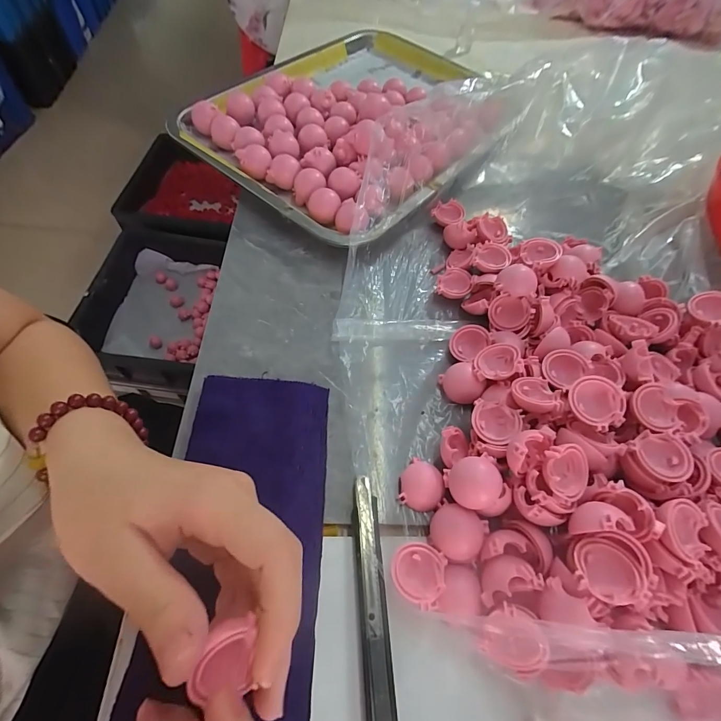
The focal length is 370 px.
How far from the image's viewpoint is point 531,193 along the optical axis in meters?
0.433

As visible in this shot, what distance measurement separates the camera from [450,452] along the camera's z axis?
8.90 inches

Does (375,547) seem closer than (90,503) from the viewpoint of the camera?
No

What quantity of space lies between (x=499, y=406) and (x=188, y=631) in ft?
0.647

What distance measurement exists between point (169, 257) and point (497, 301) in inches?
39.98

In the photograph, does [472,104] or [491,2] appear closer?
[472,104]

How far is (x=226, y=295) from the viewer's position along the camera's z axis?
297 mm

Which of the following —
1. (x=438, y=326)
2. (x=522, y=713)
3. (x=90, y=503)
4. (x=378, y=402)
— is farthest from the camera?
(x=438, y=326)

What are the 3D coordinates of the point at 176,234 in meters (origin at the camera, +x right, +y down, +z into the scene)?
(-0.496, -0.340, 1.002)

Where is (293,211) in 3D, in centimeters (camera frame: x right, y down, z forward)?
(-5.7, -12.8, 31.9)

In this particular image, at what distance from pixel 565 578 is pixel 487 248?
23.7 centimetres

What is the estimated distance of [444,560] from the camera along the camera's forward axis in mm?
206

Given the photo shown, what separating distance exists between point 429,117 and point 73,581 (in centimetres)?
50.5

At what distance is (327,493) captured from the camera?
9.02 inches

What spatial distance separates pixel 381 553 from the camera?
21.1 cm

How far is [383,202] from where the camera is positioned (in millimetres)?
324

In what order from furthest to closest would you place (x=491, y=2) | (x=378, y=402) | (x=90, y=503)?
(x=491, y=2)
(x=378, y=402)
(x=90, y=503)

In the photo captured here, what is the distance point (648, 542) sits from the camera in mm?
188

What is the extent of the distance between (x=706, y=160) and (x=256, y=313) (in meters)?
0.433

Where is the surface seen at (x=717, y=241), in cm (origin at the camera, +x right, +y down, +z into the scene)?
(30.9, -10.3, 32.3)

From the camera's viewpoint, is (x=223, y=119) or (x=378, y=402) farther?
(x=223, y=119)

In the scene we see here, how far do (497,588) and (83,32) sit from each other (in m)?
2.379

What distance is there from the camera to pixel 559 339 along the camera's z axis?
10.40 inches
